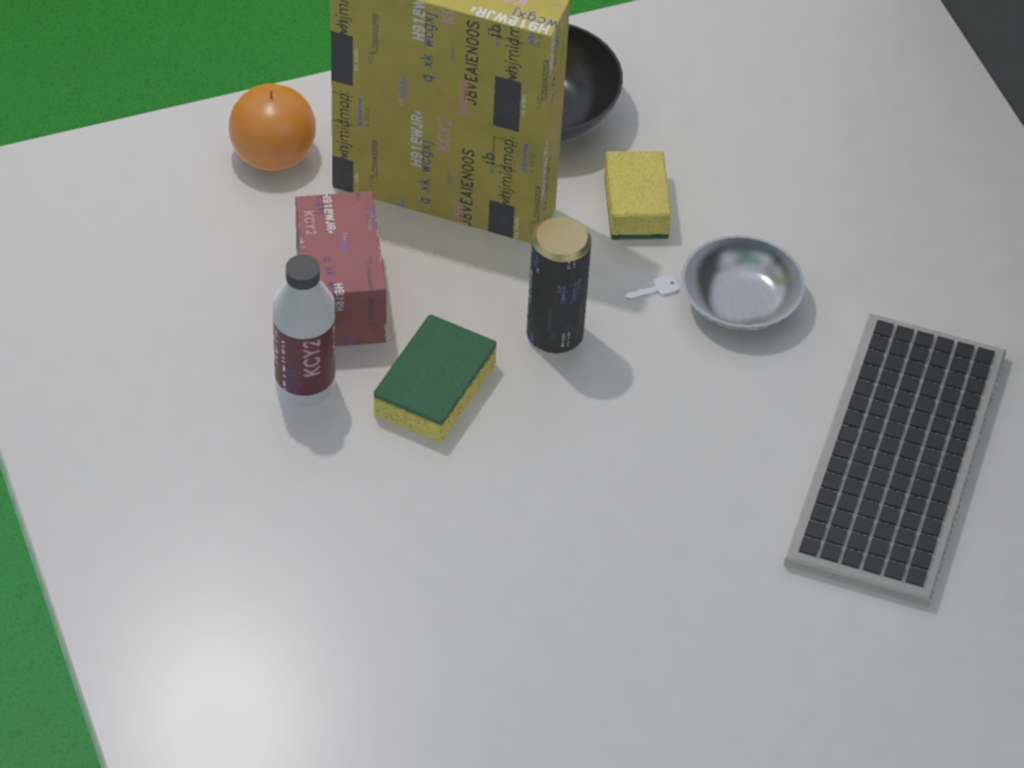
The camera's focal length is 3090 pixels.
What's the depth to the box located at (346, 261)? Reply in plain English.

Around 279 cm.

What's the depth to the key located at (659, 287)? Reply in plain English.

Around 288 cm.

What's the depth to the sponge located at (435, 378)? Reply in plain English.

Around 276 cm.

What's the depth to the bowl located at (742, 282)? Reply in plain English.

Around 288 cm.

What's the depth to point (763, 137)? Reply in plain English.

Around 301 cm.

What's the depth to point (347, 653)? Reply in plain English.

Around 260 cm.

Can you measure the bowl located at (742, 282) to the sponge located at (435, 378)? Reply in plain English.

Roughly 32 cm in a straight line.

